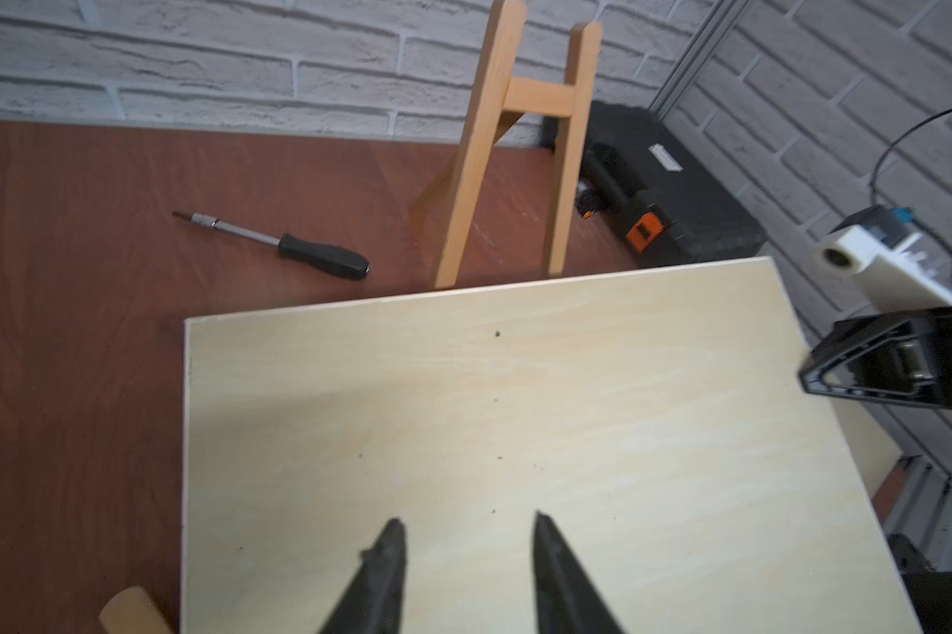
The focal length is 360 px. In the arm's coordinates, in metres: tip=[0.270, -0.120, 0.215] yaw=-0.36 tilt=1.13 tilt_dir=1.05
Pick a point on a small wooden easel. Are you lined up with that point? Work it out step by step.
Small wooden easel: at (506, 96)
Spot straight below the gripper: (376, 575)
Offset right in the image ≈ 0.023 m
Offset up in the image ≈ 0.240 m
Image right, in the arm's axes = (cos(yaw), sin(yaw)) = (cos(-0.36), sin(-0.36)) = (0.936, -0.352)
Image up, in the arm's axes = (-sin(yaw), cos(yaw)) = (0.352, 0.936)
Move = offset right * image right + offset up * image up = 0.023 * (0.936, -0.352) + 0.240 * (0.352, 0.936) = (0.106, 0.217) m
Target = tip + move = (0.270, -0.120) + (0.106, 0.217) = (0.376, 0.097) m
Distance to move = sqrt(0.106^2 + 0.217^2) = 0.242 m
Lined up (within 0.02 m)? 0.242 >= 0.02, so no
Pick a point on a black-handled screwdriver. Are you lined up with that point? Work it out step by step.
Black-handled screwdriver: at (338, 261)
Spot straight below the gripper: (376, 575)
Offset right in the image ≈ -0.077 m
Offset up in the image ≈ 0.245 m
Image right, in the arm's axes = (cos(yaw), sin(yaw)) = (cos(-0.36), sin(-0.36)) = (0.936, -0.352)
Image up, in the arm's axes = (-sin(yaw), cos(yaw)) = (0.352, 0.936)
Move = offset right * image right + offset up * image up = -0.077 * (0.936, -0.352) + 0.245 * (0.352, 0.936) = (0.014, 0.256) m
Target = tip + move = (0.270, -0.120) + (0.014, 0.256) = (0.284, 0.136) m
Distance to move = sqrt(0.014^2 + 0.256^2) = 0.256 m
Lined up (within 0.02 m)? 0.256 >= 0.02, so no
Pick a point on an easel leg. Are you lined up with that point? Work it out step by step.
Easel leg: at (584, 39)
Spot straight below the gripper: (376, 575)
Offset right in the image ≈ 0.070 m
Offset up in the image ≈ 0.281 m
Image right, in the arm's axes = (cos(yaw), sin(yaw)) = (cos(-0.36), sin(-0.36)) = (0.936, -0.352)
Image up, in the arm's axes = (-sin(yaw), cos(yaw)) = (0.352, 0.936)
Move = offset right * image right + offset up * image up = 0.070 * (0.936, -0.352) + 0.281 * (0.352, 0.936) = (0.164, 0.238) m
Target = tip + move = (0.270, -0.120) + (0.164, 0.238) = (0.434, 0.118) m
Distance to move = sqrt(0.164^2 + 0.238^2) = 0.289 m
Lined up (within 0.02 m)? 0.289 >= 0.02, so no
